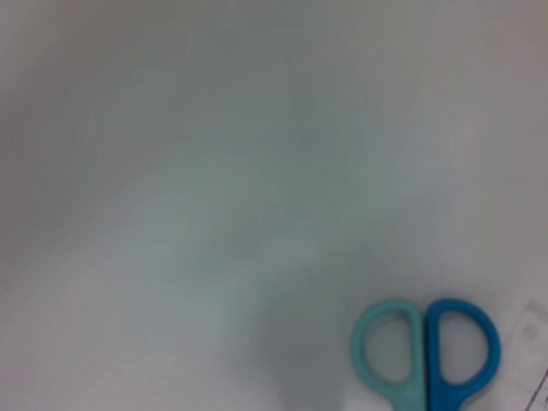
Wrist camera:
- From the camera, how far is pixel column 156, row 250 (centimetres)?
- 21.3cm.
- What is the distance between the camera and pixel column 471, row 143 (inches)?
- 8.0in.
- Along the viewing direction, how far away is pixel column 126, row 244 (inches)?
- 8.5in.
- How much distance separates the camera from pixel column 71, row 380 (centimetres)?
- 21.2cm.
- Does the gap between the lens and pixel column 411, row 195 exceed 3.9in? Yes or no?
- Yes.
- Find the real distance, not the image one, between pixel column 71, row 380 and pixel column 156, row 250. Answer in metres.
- 0.062m.
